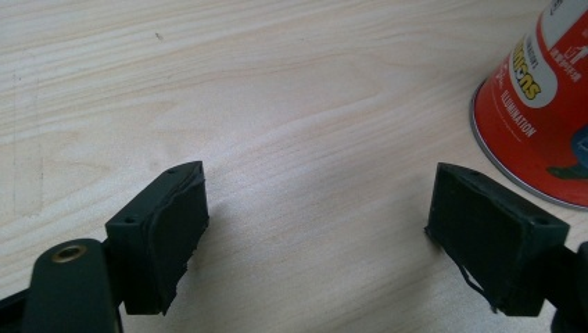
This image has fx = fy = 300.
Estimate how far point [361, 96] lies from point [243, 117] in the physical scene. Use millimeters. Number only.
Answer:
51
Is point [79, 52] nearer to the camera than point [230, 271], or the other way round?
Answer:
point [230, 271]
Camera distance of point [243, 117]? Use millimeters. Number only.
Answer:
125
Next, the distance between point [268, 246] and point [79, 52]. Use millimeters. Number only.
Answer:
131
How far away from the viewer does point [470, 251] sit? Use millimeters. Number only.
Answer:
74
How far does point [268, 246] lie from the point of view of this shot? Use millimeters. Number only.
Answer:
100
